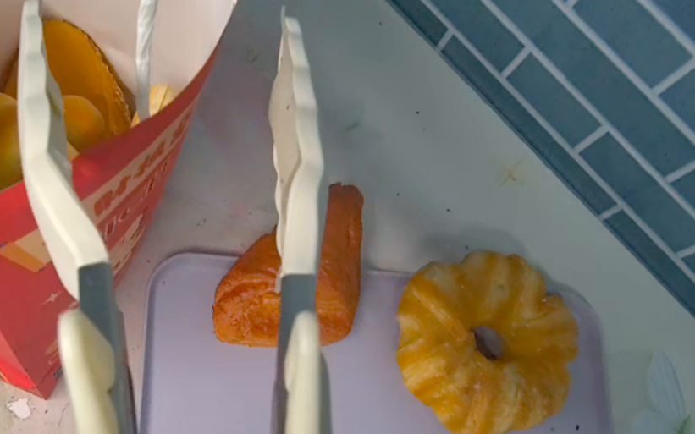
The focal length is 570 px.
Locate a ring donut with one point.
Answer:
[454, 383]

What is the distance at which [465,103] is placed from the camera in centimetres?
60.5

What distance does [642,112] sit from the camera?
0.560m

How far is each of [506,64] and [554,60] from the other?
0.135 feet

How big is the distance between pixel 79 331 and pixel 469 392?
0.411 metres

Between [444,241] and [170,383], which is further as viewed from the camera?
[444,241]

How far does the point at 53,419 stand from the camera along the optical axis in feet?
1.173

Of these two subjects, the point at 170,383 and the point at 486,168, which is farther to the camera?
the point at 486,168

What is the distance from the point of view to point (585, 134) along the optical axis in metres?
0.601

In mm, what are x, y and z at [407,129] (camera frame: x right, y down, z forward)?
(46, -68, 571)

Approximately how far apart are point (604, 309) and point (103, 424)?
0.564m

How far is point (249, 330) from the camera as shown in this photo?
41.2cm

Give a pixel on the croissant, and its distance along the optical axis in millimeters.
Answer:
(242,303), 407 millimeters

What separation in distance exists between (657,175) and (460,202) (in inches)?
6.23

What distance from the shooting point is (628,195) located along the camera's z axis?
23.83 inches

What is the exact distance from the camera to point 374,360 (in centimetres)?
46.4

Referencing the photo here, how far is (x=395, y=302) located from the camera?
48.9cm

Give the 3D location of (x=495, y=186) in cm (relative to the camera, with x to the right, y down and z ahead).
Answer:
(12.4, -1.9, 58.0)
